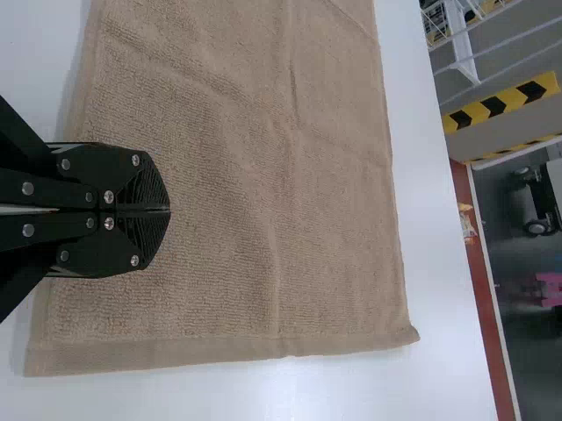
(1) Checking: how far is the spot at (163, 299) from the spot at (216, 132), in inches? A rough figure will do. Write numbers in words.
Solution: Five inches
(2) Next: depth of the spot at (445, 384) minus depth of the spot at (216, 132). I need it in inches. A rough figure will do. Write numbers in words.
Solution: Five inches
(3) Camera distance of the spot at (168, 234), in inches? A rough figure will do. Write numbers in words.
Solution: Eight inches
